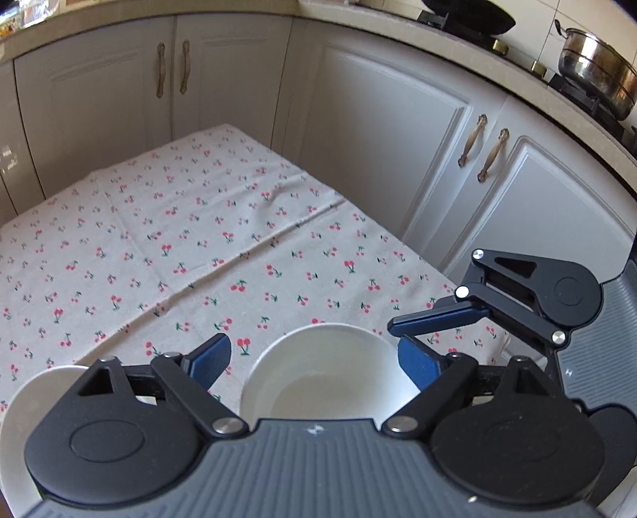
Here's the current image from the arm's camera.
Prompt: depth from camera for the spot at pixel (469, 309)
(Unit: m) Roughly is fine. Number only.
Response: 0.14

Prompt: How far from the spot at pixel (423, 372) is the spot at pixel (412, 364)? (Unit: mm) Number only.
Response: 13

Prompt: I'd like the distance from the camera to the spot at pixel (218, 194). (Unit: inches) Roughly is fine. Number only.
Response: 15

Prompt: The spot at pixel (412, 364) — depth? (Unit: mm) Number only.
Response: 125

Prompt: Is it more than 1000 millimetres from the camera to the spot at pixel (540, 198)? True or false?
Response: False.

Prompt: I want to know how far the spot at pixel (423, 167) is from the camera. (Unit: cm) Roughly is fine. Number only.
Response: 67

